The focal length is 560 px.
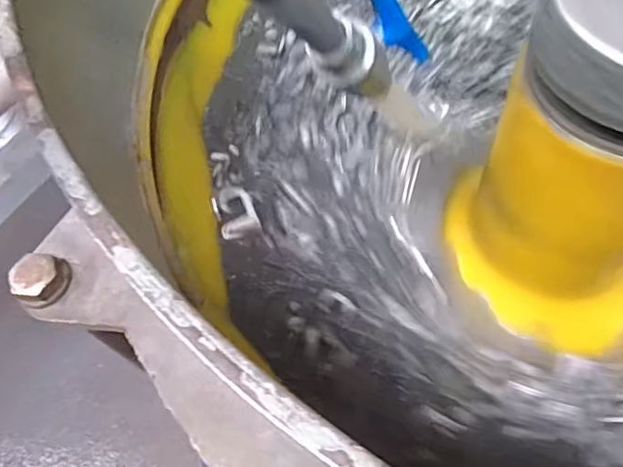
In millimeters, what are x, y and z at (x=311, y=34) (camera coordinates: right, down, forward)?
(0, -108, 300)

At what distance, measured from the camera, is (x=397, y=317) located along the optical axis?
1.403 feet

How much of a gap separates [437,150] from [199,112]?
28.3 centimetres

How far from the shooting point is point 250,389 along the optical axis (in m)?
0.132

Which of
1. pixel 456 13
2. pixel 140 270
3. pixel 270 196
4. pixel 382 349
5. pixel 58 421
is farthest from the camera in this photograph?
pixel 58 421

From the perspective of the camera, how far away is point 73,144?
28.4 centimetres

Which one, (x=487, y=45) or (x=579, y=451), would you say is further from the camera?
(x=487, y=45)

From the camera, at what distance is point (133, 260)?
15.0 centimetres

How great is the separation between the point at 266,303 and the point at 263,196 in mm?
90

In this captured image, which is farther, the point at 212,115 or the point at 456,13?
the point at 456,13

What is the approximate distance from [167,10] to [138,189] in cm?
18.0

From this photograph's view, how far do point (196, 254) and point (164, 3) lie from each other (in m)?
0.199

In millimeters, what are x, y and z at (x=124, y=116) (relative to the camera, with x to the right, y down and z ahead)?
(-116, -73, 352)

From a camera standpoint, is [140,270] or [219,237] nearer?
[140,270]

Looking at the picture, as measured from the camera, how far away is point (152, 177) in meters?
0.359

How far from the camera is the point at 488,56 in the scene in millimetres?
626

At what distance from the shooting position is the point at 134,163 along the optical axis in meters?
0.343

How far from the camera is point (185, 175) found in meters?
0.414

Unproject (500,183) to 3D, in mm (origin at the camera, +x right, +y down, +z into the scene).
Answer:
(175, -47, 511)

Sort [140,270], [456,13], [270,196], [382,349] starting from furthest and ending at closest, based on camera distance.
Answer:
1. [456,13]
2. [270,196]
3. [382,349]
4. [140,270]

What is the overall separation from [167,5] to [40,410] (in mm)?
1392

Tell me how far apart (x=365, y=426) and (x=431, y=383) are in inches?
2.43

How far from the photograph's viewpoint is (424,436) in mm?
353
